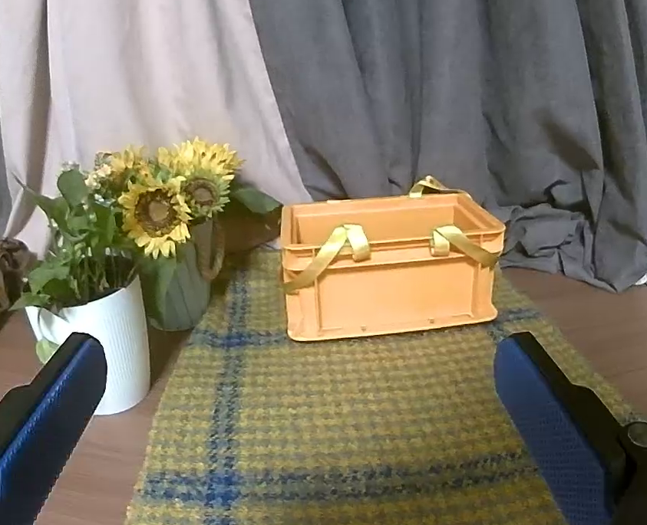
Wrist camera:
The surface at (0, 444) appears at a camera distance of 63 mm.
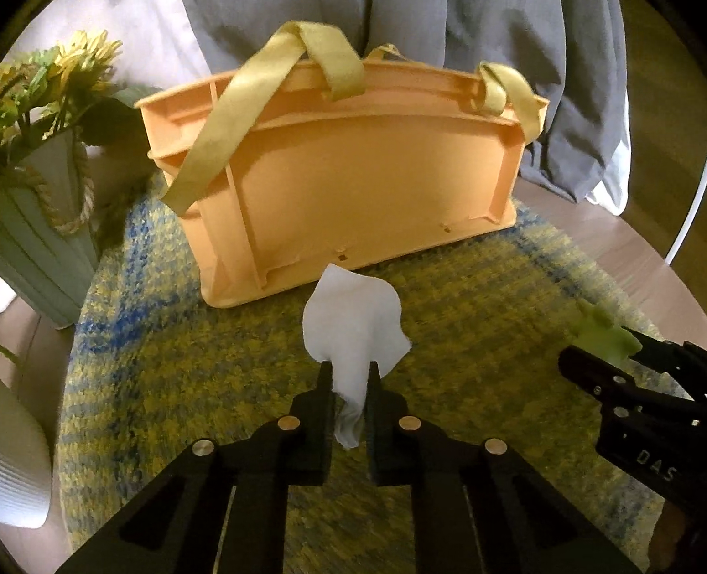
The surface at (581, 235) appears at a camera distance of 278 mm.
